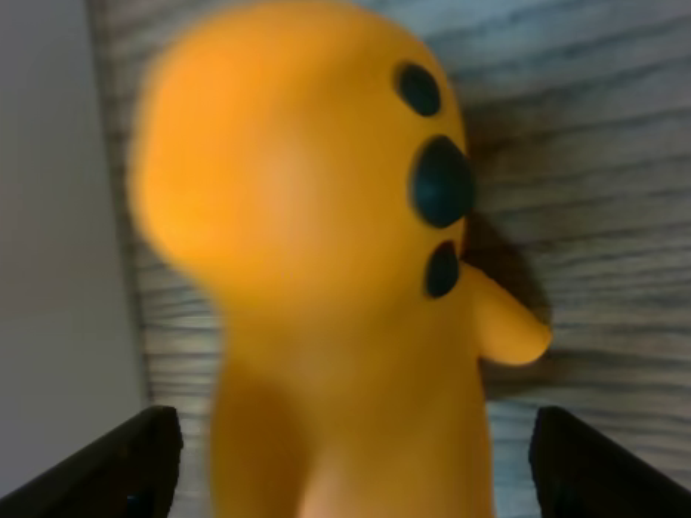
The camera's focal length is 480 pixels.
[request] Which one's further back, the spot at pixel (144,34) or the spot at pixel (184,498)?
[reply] spot at pixel (184,498)
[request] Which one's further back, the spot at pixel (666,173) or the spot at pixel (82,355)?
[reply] spot at pixel (82,355)
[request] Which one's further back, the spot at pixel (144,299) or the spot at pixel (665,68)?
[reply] spot at pixel (144,299)
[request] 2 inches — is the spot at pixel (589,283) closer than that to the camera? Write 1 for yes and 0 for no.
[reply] 0
